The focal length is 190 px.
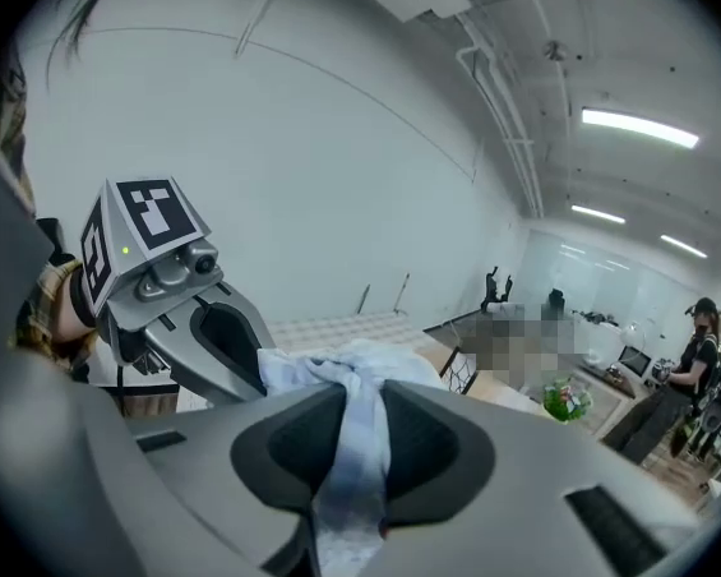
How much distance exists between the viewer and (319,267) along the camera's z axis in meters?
1.24

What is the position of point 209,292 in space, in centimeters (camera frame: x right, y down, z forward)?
(-12.3, 0.5, 13.6)

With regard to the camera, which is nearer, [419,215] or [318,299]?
[318,299]

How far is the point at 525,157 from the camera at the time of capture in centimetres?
157.3

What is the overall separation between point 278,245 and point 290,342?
24.59 inches

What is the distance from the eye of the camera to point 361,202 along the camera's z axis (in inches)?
48.43

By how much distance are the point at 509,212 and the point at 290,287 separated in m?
3.62

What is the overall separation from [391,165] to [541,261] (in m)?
4.07

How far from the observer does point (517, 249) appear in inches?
132.50

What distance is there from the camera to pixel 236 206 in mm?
852

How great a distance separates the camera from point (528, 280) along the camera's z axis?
3313mm

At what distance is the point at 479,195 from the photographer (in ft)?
6.47

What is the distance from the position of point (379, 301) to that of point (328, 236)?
0.75 meters

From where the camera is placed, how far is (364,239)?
1.35 m

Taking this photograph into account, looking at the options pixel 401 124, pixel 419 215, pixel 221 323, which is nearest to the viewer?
pixel 221 323

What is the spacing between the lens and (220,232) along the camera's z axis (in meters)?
0.85

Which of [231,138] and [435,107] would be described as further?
[435,107]

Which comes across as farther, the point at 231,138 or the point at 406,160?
the point at 406,160

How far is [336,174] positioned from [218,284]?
115.2cm

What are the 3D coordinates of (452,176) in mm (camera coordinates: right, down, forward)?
(907, -1110, 1613)

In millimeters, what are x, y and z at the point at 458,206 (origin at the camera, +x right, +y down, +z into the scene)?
(1059, -889, 1819)

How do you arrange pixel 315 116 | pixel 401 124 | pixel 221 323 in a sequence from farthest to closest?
pixel 401 124
pixel 315 116
pixel 221 323

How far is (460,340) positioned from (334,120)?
2.57m
